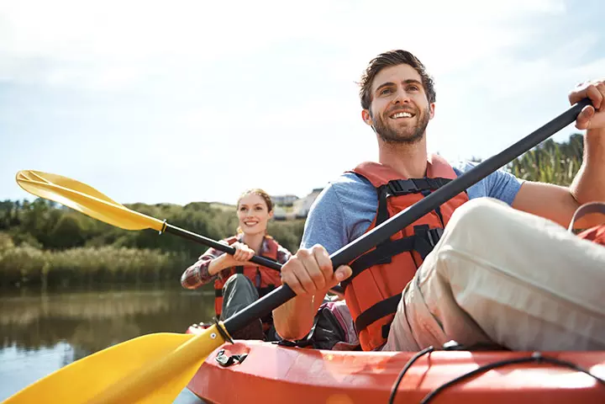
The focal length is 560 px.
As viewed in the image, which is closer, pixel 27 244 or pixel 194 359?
pixel 194 359

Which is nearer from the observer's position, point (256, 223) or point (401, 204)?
point (401, 204)

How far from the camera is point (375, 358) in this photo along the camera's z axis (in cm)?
122

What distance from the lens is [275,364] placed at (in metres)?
1.49

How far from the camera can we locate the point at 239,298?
3230 millimetres

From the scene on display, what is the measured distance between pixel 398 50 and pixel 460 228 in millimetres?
1094

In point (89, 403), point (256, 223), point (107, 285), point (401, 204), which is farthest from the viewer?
point (107, 285)

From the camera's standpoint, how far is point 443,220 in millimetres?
1735

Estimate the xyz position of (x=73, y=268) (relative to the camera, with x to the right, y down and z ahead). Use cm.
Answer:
(-505, 145, 1234)

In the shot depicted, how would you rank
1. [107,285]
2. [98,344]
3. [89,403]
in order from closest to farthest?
[89,403], [98,344], [107,285]

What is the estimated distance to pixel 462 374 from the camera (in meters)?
1.01

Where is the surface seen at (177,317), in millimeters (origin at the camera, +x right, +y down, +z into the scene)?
(-1554, 1439, 6977)

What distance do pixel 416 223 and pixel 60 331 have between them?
5.44 metres

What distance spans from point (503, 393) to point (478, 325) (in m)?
0.17

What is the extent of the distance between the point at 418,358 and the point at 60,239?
13.8 metres

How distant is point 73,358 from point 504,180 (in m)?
3.60

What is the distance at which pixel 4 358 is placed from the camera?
14.4 ft

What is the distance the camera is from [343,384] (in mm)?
1175

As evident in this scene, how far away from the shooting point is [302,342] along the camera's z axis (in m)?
1.63

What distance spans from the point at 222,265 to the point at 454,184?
93.6 inches

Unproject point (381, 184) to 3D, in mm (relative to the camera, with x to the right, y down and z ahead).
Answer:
(253, -55, 1803)

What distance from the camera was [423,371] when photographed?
3.49ft

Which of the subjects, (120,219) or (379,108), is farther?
(120,219)
